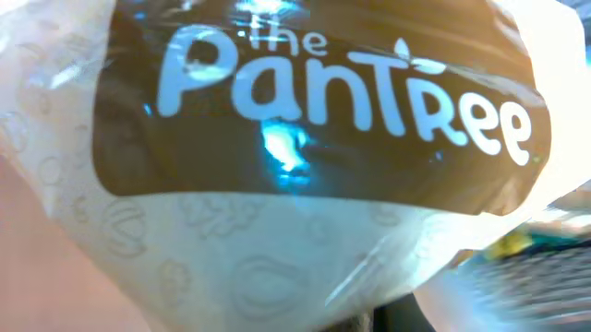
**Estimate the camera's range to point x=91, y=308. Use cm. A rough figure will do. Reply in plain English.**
The depth of point x=91, y=308 is 38 cm.

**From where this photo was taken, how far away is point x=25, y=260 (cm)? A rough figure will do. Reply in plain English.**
The camera sees point x=25, y=260 at a depth of 39 cm.

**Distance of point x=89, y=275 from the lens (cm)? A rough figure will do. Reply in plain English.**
Measured from the camera, point x=89, y=275 is 39 cm away.

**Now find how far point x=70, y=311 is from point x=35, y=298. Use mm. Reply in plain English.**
The real-world distance between point x=35, y=298 and point x=70, y=311 is approximately 49 mm.

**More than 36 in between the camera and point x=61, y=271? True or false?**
False

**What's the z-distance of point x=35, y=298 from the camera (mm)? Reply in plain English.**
The camera sees point x=35, y=298 at a depth of 376 mm.

